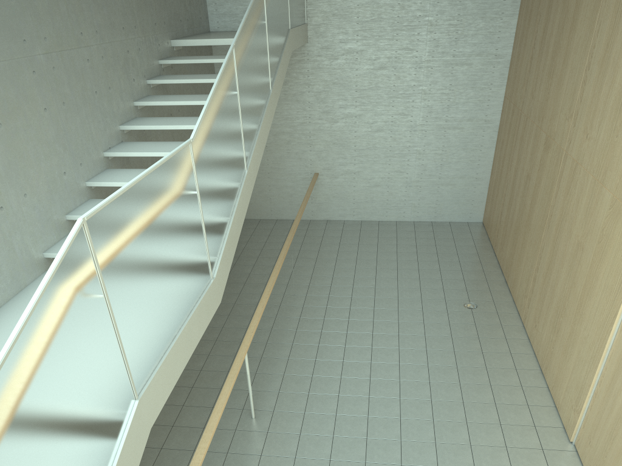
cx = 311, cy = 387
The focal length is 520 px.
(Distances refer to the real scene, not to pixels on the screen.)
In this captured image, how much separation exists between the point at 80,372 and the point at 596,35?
17.6 ft

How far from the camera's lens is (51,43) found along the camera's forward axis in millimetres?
4368

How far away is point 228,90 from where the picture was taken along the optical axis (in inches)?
167

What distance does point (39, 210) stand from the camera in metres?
4.32

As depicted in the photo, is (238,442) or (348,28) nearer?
(238,442)

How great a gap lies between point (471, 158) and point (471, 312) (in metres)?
3.62

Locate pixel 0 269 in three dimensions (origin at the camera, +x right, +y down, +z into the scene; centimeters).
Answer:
(-235, -89, 391)

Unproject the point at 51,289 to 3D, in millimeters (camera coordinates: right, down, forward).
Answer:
(-1037, -393, 2065)

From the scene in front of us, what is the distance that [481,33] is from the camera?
25.5 ft

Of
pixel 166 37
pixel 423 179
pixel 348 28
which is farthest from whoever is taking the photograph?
pixel 423 179

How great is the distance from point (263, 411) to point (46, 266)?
2373mm

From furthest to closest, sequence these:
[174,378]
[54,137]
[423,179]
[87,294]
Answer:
[423,179], [54,137], [174,378], [87,294]

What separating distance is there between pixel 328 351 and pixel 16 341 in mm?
4506

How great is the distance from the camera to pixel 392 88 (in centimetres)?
836

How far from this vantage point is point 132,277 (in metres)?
2.74

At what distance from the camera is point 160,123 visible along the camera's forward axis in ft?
18.3

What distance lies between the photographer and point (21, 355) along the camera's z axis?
1907 millimetres

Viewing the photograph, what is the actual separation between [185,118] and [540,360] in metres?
4.81

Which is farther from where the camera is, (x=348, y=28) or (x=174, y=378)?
(x=348, y=28)

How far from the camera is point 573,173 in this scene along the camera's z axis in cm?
507

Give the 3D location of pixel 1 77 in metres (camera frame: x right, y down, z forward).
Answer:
(-2.29, -2.29, 3.82)

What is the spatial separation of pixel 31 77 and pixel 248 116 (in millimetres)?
1809

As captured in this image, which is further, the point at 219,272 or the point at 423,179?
the point at 423,179
